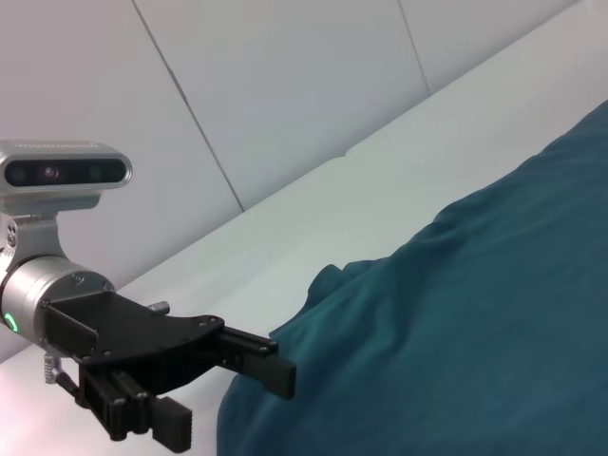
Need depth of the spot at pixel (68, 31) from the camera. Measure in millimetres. 736 millimetres
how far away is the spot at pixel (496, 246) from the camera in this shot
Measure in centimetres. 49.8 centimetres
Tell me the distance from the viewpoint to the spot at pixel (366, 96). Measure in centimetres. 95.2 centimetres
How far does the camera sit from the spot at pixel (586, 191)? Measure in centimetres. 51.5 centimetres
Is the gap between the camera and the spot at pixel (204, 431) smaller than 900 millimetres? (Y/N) Y
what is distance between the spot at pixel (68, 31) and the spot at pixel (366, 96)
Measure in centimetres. 45.4 centimetres
